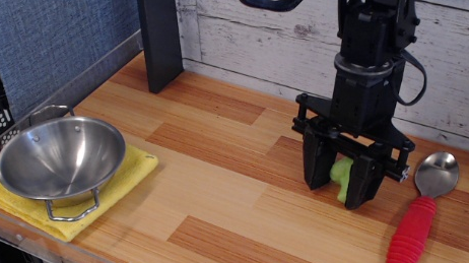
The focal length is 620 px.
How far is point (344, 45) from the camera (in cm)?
41.4
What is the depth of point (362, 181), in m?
0.45
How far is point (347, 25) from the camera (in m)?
0.41
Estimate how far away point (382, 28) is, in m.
0.39
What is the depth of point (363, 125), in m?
0.44
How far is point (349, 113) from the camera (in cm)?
43.6
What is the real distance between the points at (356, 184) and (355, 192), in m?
0.007
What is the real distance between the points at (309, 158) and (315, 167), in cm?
0.8
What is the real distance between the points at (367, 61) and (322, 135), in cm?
7.4
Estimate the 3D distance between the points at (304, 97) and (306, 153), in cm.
4.3
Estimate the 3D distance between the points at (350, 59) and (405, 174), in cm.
9.0
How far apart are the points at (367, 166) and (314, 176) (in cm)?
5.7
